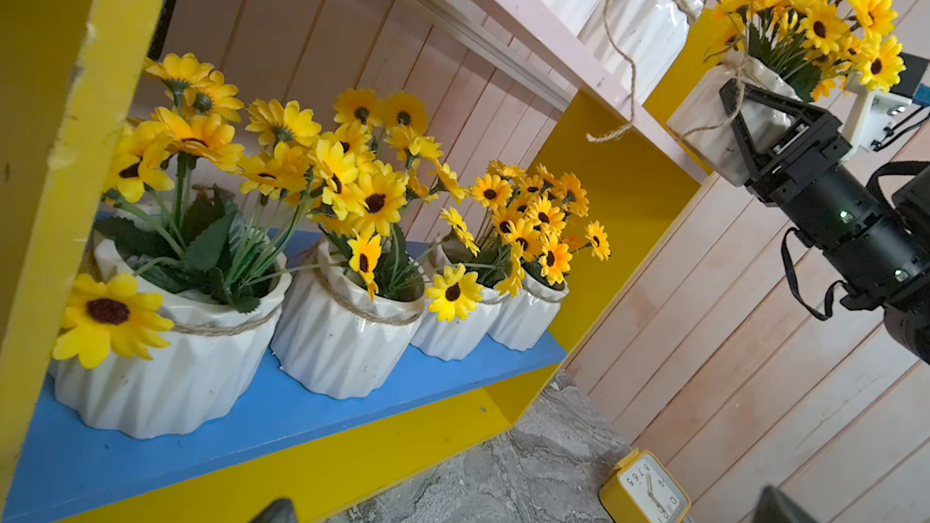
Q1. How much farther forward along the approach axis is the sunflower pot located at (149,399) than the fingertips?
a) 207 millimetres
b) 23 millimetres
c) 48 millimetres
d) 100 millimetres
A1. d

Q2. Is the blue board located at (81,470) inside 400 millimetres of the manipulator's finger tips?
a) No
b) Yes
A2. b

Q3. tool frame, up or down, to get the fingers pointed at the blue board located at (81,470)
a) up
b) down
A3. b

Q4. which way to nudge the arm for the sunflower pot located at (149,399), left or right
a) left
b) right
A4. a

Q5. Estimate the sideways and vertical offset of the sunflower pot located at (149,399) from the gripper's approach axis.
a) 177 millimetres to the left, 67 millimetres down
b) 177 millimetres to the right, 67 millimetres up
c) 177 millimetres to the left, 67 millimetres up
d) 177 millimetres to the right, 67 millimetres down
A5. a

